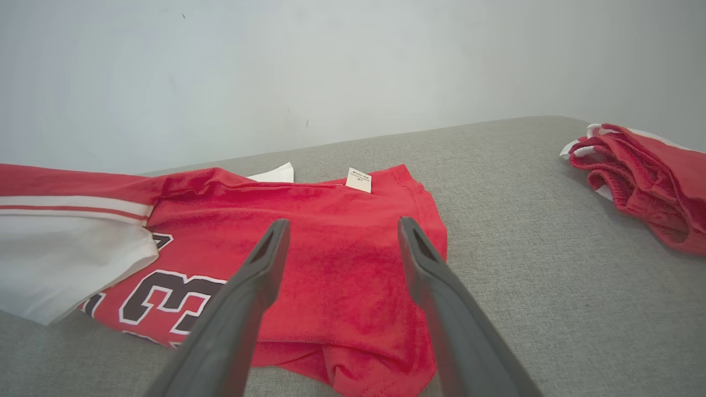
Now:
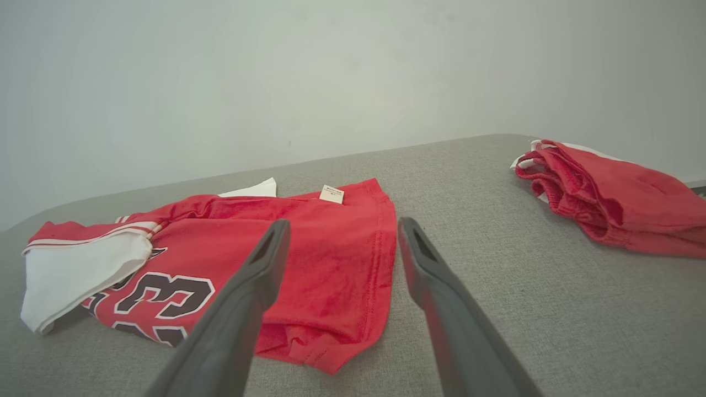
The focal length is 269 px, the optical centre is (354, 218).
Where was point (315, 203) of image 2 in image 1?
[341, 191]
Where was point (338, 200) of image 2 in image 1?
[367, 189]
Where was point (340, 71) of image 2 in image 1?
[363, 45]
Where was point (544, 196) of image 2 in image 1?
[604, 190]
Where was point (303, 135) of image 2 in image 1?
[320, 116]
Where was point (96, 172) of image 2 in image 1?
[110, 153]
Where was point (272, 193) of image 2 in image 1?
[290, 179]
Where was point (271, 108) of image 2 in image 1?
[287, 86]
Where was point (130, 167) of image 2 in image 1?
[143, 149]
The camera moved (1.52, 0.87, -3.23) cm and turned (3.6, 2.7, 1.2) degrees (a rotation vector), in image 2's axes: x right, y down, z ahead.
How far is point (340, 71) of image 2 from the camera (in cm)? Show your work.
In image 1: (363, 45)
Lens distortion: small
With the camera's turn undone = (363, 45) rotated by (-3.6, -2.7, -1.2) degrees = (347, 68)
Shift in x = 347 − 340 = 7 px, too small to triangulate
Depth by eye ≈ 58.2 cm
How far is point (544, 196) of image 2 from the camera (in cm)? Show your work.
In image 1: (604, 190)
Lens distortion: too large to triangulate
Depth by eye ≈ 28.6 cm
